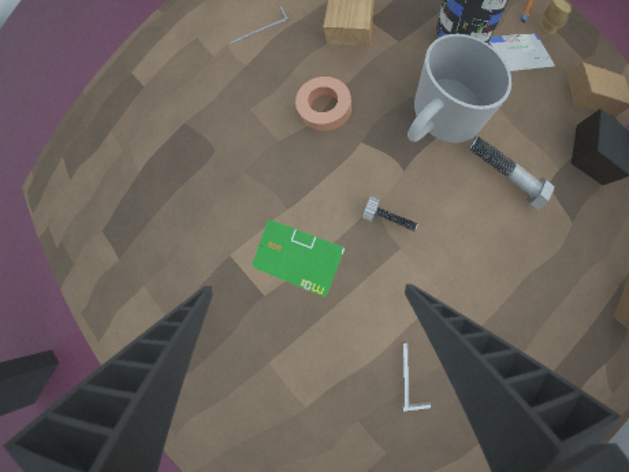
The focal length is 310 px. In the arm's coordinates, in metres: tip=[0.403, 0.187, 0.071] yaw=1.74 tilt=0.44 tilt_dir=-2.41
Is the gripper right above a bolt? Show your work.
Bolt: pixel (393, 218)
Going straight down, the gripper lands at: (340, 272)
Error right in the image ≈ 0.053 m
Error up in the image ≈ 0.053 m
Image right, in the arm's axes = (cos(yaw), sin(yaw)) = (cos(1.74), sin(1.74)) = (-0.168, 0.986)
Image up, in the arm's axes = (-sin(yaw), cos(yaw)) = (-0.986, -0.168)
Move = error right × image right + error up × image up = 0.053 × (-0.168, 0.986) + 0.053 × (-0.986, -0.168) = (-0.061, 0.043) m
Goal = tip + move = (0.403, 0.187) + (-0.061, 0.043) = (0.342, 0.230) m
Length of the move = √((-0.061)² + 0.043²) = 0.075 m
Lined up (within 0.02 m)? 0.075 ≥ 0.02, so no
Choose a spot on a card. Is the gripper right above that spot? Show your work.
Card: pixel (297, 257)
Going straight down, the gripper lands at: (340, 272)
Error right in the image ≈ -0.043 m
Error up in the image ≈ 0.015 m
Image right, in the arm's axes = (cos(yaw), sin(yaw)) = (cos(1.74), sin(1.74)) = (-0.168, 0.986)
Image up, in the arm's axes = (-sin(yaw), cos(yaw)) = (-0.986, -0.168)
Move = error right × image right + error up × image up = -0.043 × (-0.168, 0.986) + 0.015 × (-0.986, -0.168) = (-0.008, -0.045) m
Goal = tip + move = (0.403, 0.187) + (-0.008, -0.045) = (0.395, 0.142) m
Length of the move = √((-0.008)² + (-0.045)²) = 0.046 m
Lined up (within 0.02 m)? 0.046 ≥ 0.02, so no
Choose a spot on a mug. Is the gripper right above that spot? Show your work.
Mug: pixel (464, 81)
Going straight down, the gripper lands at: (340, 272)
Error right in the image ≈ 0.146 m
Error up in the image ≈ 0.207 m
Image right, in the arm's axes = (cos(yaw), sin(yaw)) = (cos(1.74), sin(1.74)) = (-0.168, 0.986)
Image up, in the arm's axes = (-sin(yaw), cos(yaw)) = (-0.986, -0.168)
Move = error right × image right + error up × image up = 0.146 × (-0.168, 0.986) + 0.207 × (-0.986, -0.168) = (-0.229, 0.109) m
Goal = tip + move = (0.403, 0.187) + (-0.229, 0.109) = (0.174, 0.296) m
Length of the move = √((-0.229)² + 0.109²) = 0.254 m
Lined up (within 0.02 m)? 0.254 ≥ 0.02, so no
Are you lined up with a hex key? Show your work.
Hex key: pixel (406, 382)
Going straight down, the gripper lands at: (340, 272)
Error right in the image ≈ 0.073 m
Error up in the image ≈ -0.113 m
Image right, in the arm's axes = (cos(yaw), sin(yaw)) = (cos(1.74), sin(1.74)) = (-0.168, 0.986)
Image up, in the arm's axes = (-sin(yaw), cos(yaw)) = (-0.986, -0.168)
Move = error right × image right + error up × image up = 0.073 × (-0.168, 0.986) + (-0.113) × (-0.986, -0.168) = (0.099, 0.091) m
Goal = tip + move = (0.403, 0.187) + (0.099, 0.091) = (0.502, 0.278) m
Length of the move = √(0.099² + 0.091²) = 0.134 m
Lined up (within 0.02 m)? 0.134 ≥ 0.02, so no
